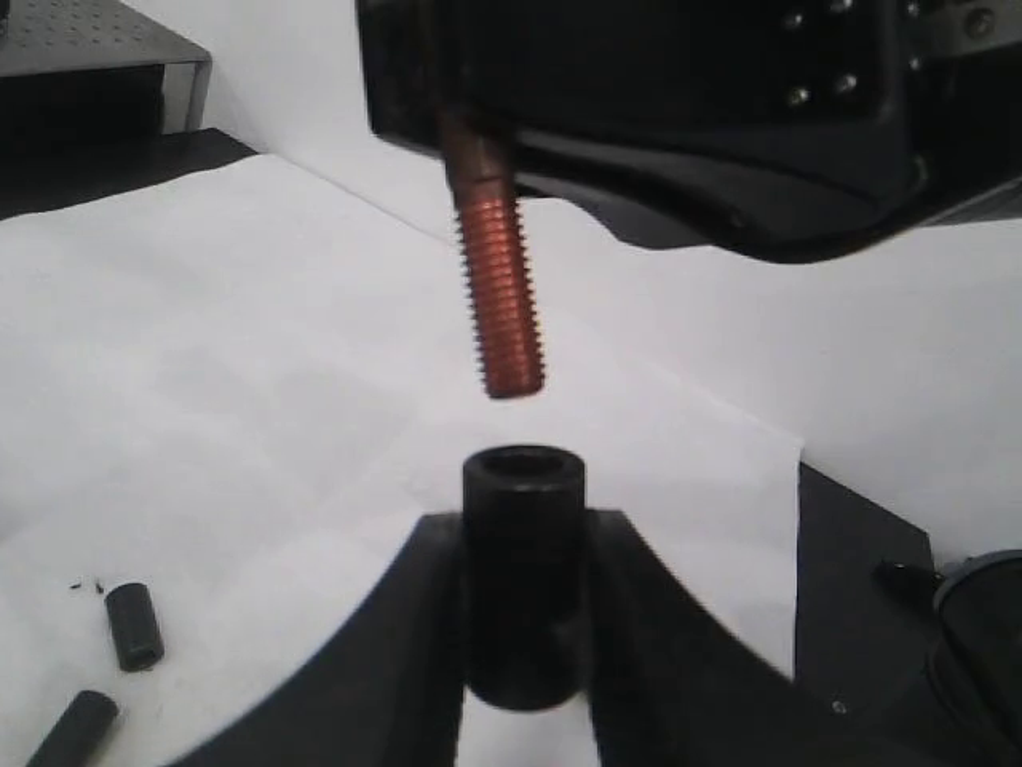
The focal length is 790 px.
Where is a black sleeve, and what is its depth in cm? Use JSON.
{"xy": [524, 596], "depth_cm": 10.4}
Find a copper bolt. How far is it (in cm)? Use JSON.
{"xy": [497, 290], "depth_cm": 10.3}
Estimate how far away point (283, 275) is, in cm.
61.0
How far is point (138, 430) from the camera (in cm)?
43.7
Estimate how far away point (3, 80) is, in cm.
54.0
